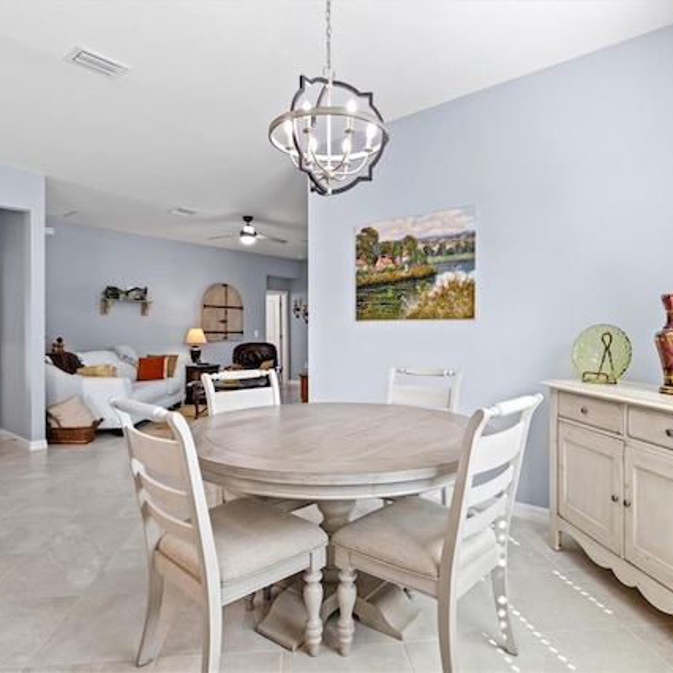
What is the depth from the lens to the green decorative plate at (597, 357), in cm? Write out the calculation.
Edge pixels: (570, 354), (632, 354)
Real size across the view ~ 29.5 cm
Size in pixels = 632 - 570 = 62 px
Focal length ~ 480 px
Depth = focal length * real size / size in pixels = 480 * 29.5 / 62 = 228.4 cm
